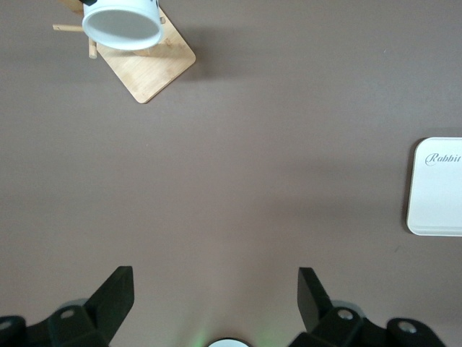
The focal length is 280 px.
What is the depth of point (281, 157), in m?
0.62
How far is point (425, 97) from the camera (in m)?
0.59
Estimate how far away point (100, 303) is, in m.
0.12
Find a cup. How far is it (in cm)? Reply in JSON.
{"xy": [120, 25], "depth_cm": 35.7}
